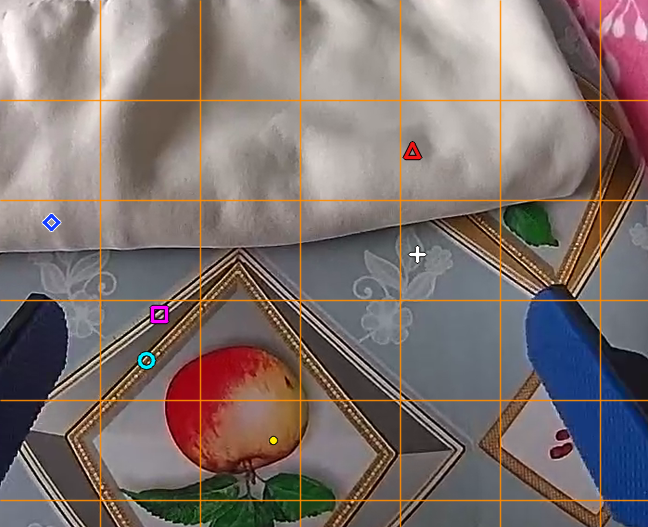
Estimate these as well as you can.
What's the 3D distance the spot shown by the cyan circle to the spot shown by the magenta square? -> About 2.2 cm.
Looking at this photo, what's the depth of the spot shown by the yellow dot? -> About 22.2 cm.
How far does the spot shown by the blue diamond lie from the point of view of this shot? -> About 22.3 cm.
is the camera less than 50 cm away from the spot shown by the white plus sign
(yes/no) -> Yes.
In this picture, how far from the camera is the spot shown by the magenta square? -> About 24.5 cm.
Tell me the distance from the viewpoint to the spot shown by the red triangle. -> About 25.0 cm.
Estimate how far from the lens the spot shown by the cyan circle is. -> About 23.4 cm.
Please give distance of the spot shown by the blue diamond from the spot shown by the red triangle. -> About 16.1 cm.
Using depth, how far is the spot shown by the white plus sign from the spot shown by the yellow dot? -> About 10.8 cm.
